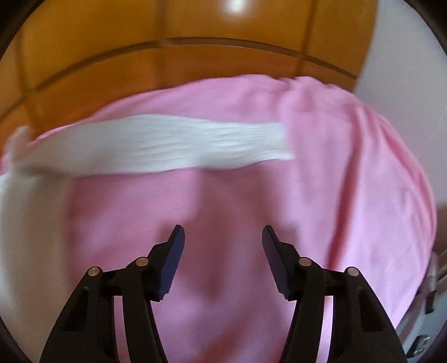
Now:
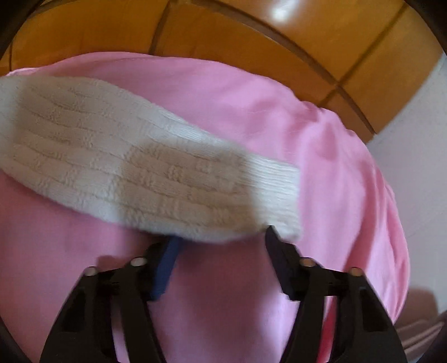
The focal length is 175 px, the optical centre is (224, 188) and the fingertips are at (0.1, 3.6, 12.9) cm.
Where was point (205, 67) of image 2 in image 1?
[200, 85]
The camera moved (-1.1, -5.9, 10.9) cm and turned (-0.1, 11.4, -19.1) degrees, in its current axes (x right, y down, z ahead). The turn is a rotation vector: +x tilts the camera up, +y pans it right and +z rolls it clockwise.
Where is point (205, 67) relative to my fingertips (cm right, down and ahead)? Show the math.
Match in image 1: (200, 85)
Lens distortion: too large to triangulate
Depth ≈ 19.6 cm
Right of the camera ≈ -2.6 cm
Down from the camera ≈ -16.6 cm
From the fingertips = (right, down, depth) - fingertips = (-2.6, -16.6, 19.6) - (0.1, 3.6, 12.9) = (-2.7, -20.2, 6.7) cm
Between the fingers? no
